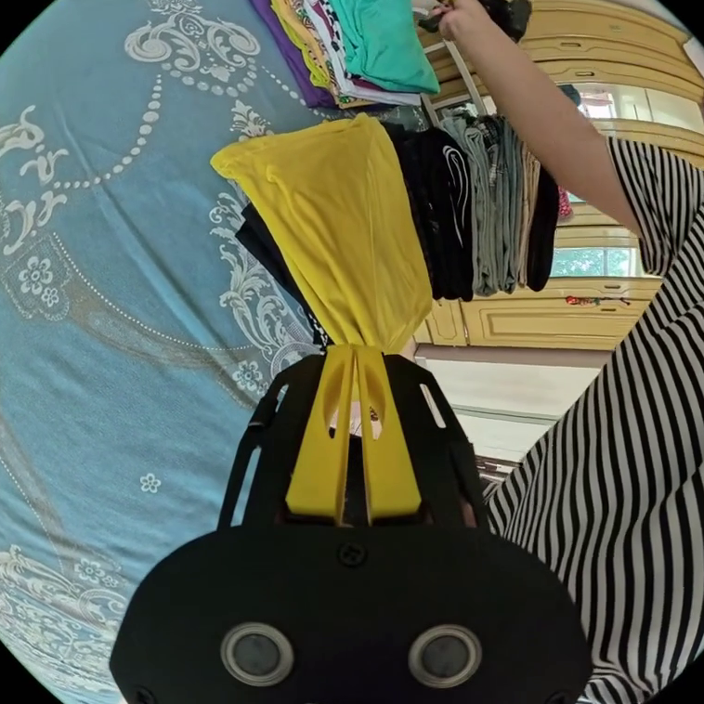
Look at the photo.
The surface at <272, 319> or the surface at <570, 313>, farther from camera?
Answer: the surface at <570, 313>
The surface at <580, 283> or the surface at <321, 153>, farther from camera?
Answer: the surface at <580, 283>
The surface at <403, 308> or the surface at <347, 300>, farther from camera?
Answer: the surface at <403, 308>
